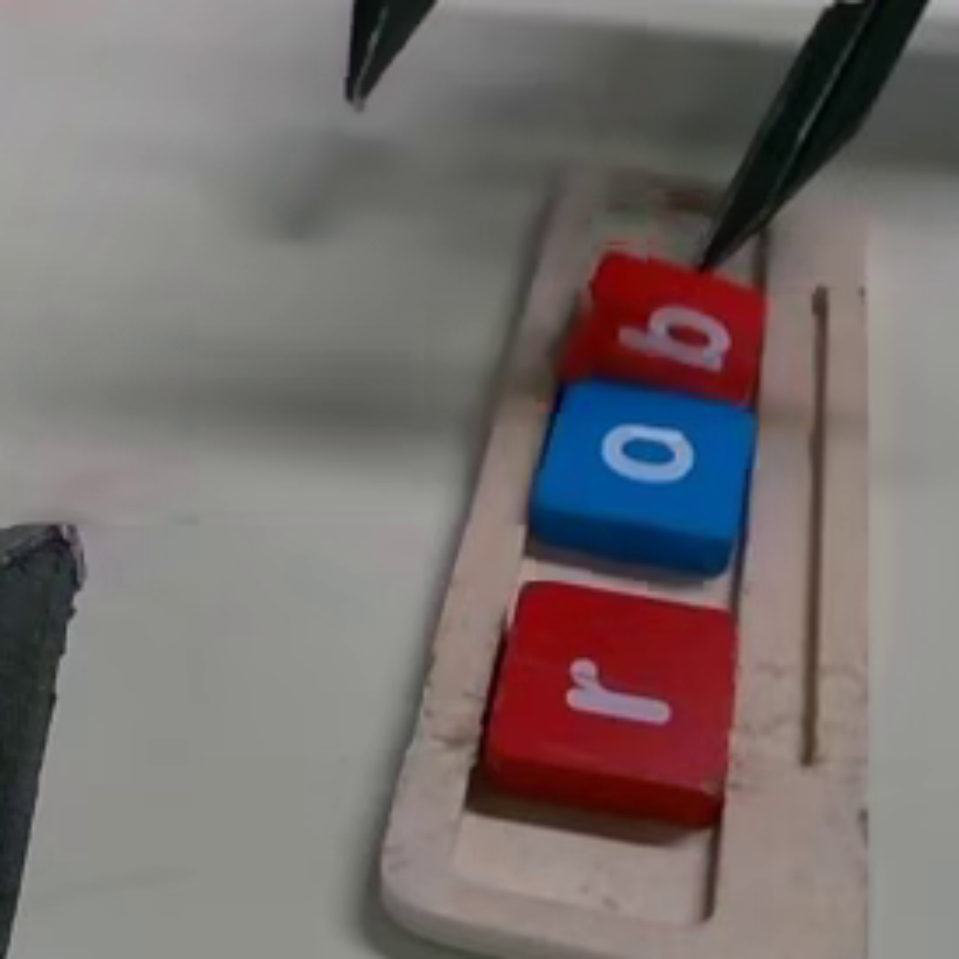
<question>Turning the photo upside down by flipping it top to bottom, on which side would the blue block at pixel 645,470 appear, right or left? Format: JSON</question>
<answer>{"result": "right"}</answer>
<question>If the camera turned toward the blue block at pixel 645,470 and badly overshot, from which edge of the view would the blue block at pixel 645,470 leave, left or right? Format: JSON</question>
<answer>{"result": "left"}</answer>
